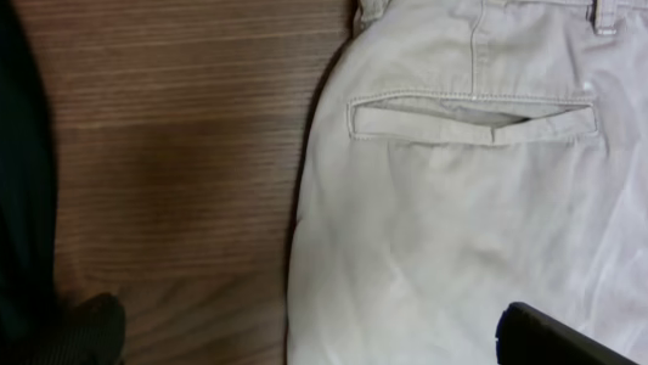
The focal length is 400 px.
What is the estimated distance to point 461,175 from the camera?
9.35 inches

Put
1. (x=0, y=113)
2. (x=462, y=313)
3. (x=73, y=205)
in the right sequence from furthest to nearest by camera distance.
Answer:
(x=462, y=313), (x=73, y=205), (x=0, y=113)

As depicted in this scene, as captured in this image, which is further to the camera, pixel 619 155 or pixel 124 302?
pixel 619 155

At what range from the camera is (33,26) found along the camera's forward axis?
20.4 centimetres

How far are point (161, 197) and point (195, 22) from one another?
0.326 feet

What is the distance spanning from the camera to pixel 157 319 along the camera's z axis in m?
0.230

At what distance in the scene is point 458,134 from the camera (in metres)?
0.234

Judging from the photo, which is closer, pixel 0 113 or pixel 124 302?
pixel 0 113

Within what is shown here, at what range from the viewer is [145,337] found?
0.756 ft

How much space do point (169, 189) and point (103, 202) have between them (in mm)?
37

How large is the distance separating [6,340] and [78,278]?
4.2 cm

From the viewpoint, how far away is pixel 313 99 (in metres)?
0.226

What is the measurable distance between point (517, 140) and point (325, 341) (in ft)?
0.548

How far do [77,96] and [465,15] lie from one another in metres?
0.223

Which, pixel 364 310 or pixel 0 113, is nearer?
pixel 0 113

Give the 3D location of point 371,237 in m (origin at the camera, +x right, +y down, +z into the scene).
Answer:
(0.028, 0.033, 0.234)

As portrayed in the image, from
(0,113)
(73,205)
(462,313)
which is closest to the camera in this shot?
(0,113)

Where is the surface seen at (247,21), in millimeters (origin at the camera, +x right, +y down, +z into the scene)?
(-43, -89, 216)

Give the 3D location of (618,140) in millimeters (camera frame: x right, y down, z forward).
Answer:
(183, -26, 247)

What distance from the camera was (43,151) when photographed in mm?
198

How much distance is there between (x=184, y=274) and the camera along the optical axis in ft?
0.751

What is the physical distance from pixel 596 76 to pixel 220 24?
0.741 ft

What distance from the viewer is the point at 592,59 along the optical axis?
0.240 meters
